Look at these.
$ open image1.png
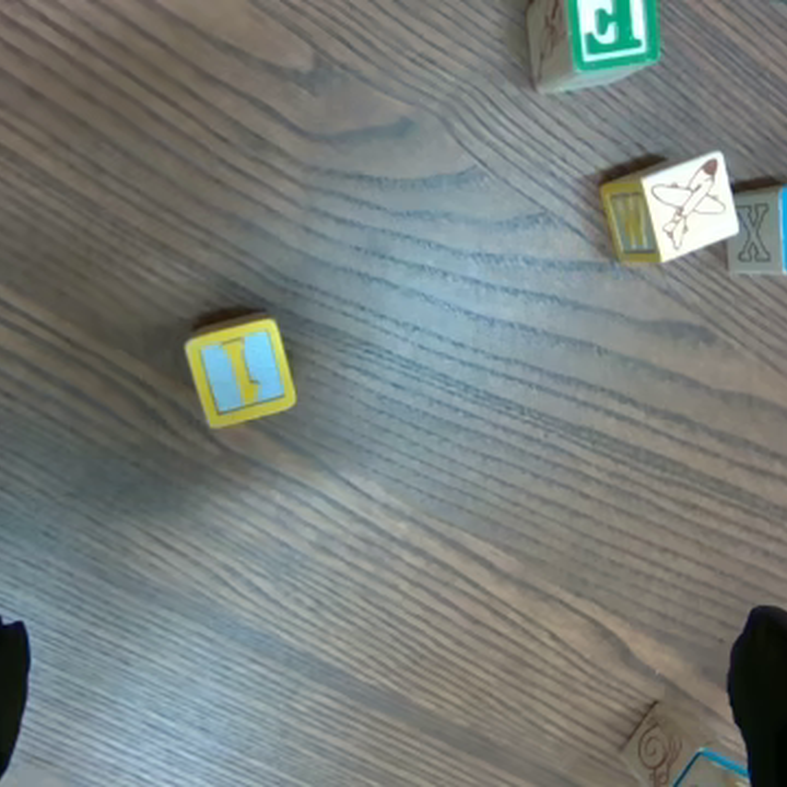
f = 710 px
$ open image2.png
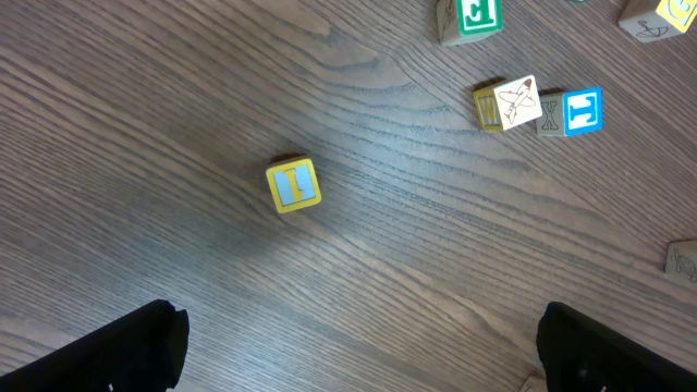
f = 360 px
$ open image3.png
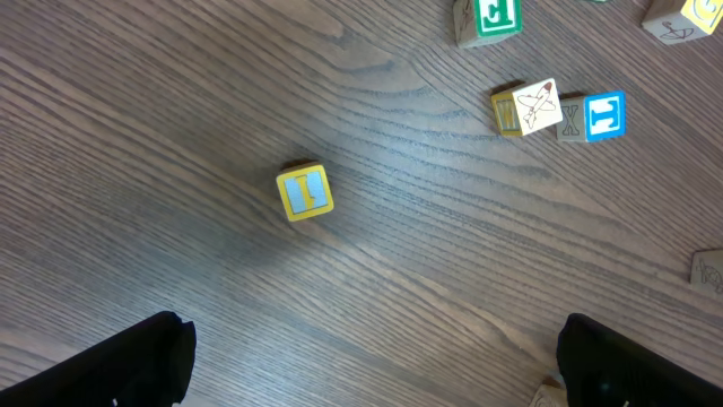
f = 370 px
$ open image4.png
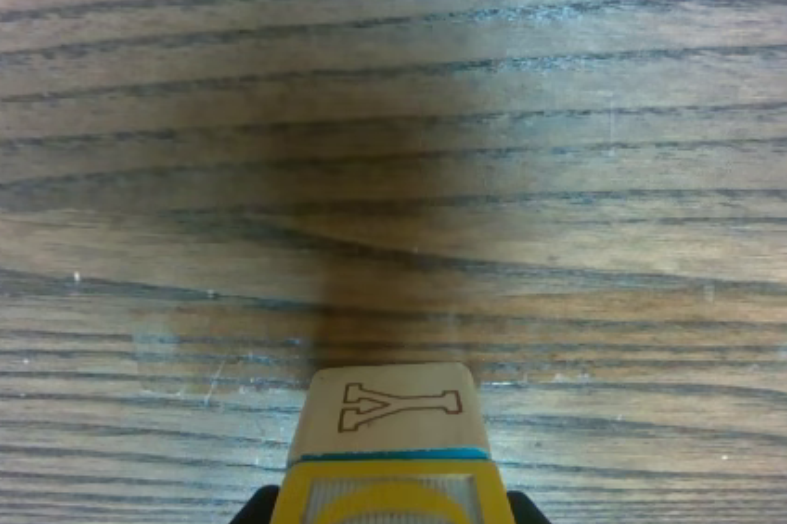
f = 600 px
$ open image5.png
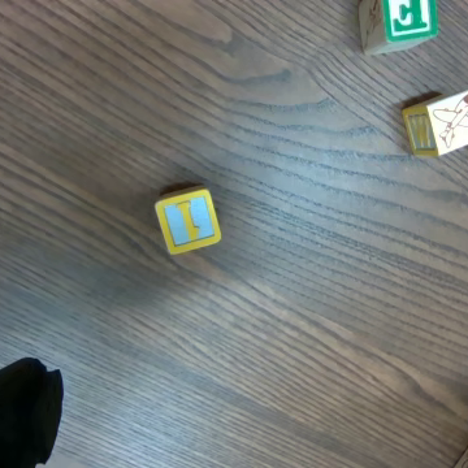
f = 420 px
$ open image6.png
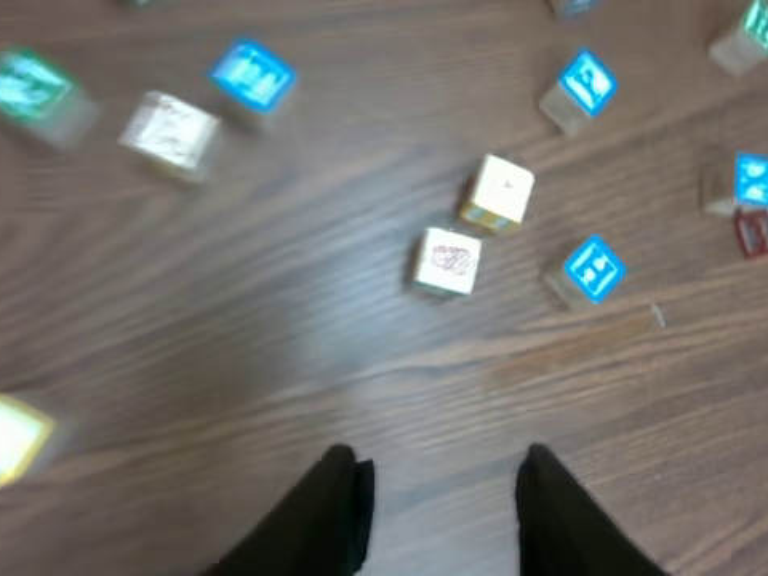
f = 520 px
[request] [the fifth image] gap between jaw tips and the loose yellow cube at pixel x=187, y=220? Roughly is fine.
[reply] about 14 centimetres
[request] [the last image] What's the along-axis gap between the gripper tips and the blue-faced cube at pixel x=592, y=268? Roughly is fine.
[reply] about 20 centimetres
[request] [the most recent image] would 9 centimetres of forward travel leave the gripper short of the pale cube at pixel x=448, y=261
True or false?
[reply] true
